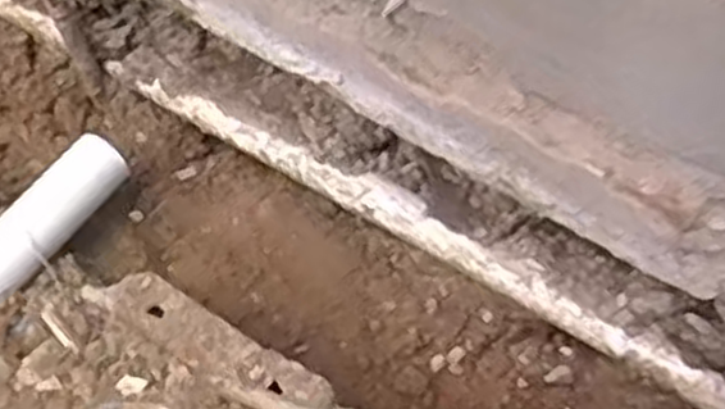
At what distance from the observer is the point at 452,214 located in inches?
73.56

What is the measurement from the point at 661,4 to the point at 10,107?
154.4 cm

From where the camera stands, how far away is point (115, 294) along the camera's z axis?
1739mm

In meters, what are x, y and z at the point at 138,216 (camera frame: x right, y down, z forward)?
(-0.458, 0.024, 2.099)

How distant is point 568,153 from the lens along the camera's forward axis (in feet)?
4.946

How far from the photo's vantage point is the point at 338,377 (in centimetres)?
185.9

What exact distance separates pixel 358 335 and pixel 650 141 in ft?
2.319

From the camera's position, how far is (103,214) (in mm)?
2120

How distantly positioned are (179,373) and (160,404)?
0.190 feet

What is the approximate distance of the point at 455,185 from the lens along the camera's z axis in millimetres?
1866

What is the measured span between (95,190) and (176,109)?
0.956ft

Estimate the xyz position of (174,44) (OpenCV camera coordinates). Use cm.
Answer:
(-38.8, -33.1, 211.3)

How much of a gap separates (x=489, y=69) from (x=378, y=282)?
1.880 ft

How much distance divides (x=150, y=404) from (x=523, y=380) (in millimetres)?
645

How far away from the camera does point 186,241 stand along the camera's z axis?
2065 mm

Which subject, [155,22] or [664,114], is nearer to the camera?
[664,114]

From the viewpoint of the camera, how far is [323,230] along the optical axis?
6.616 ft

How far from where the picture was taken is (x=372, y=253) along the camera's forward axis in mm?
1970

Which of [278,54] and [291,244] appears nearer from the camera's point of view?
[278,54]

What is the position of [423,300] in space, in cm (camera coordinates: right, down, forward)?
(11.3, 17.9, 189.0)

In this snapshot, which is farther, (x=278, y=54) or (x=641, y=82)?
(x=278, y=54)

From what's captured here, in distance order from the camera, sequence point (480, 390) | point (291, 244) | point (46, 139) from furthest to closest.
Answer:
point (46, 139) > point (291, 244) > point (480, 390)

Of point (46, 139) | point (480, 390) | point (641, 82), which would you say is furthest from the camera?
point (46, 139)
